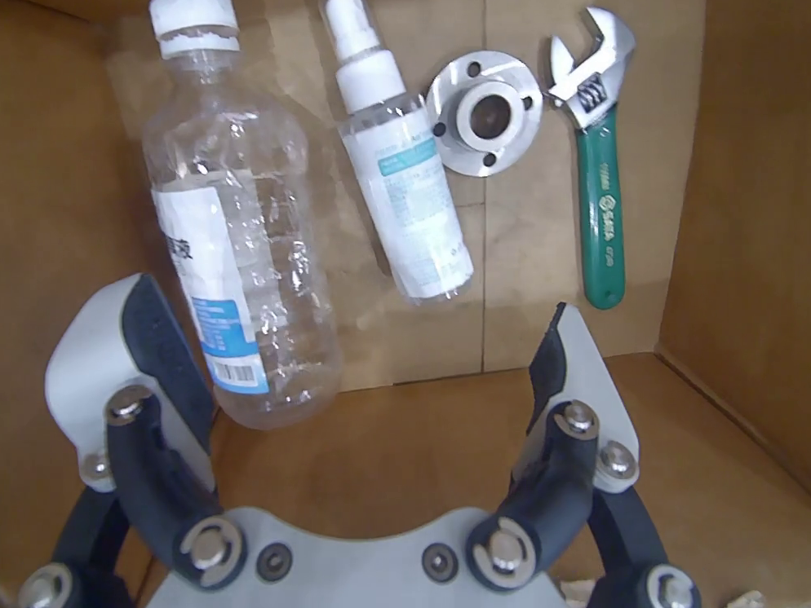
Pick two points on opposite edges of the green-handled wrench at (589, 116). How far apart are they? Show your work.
Physical size ≈ 13.3 cm
Edge pixels: (583, 275), (594, 8)
Size in pixels = √((594 − 583)² + (275 − 8)²) = 267 px
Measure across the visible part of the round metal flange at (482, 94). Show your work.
Physical size ≈ 5.6 cm
Edge pixels: (471, 53), (503, 169)
Size in pixels = √((503 − 471)² + (169 − 53)²) = 120 px
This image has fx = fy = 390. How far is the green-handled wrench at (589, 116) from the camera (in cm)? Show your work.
Depth = focal length × physical size / size in pixels = 390 × 13.3 / 267 = 19.4 cm
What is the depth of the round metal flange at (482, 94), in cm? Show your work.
Depth = focal length × physical size / size in pixels = 390 × 5.6 / 120 = 18.2 cm
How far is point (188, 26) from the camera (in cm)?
13.1
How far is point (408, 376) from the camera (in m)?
0.25
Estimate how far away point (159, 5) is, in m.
0.13
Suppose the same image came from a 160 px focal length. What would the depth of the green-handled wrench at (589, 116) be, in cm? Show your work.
Depth = focal length × physical size / size in pixels = 160 × 13.3 / 267 = 8.0 cm
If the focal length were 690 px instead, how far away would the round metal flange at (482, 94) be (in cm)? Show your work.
Depth = focal length × physical size / size in pixels = 690 × 5.6 / 120 = 32.2 cm
